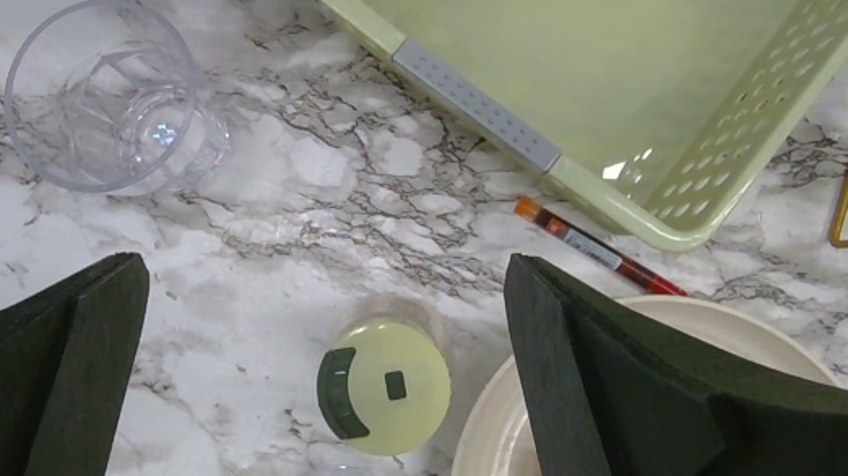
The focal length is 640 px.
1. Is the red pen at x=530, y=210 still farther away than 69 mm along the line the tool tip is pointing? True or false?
True
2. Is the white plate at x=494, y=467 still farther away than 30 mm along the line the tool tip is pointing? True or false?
False
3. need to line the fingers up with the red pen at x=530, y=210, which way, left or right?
Confirmed: right.
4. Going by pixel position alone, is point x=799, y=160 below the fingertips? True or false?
False.
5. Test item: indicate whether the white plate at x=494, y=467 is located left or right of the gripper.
Should be right.
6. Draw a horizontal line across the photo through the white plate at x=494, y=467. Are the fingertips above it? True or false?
True.
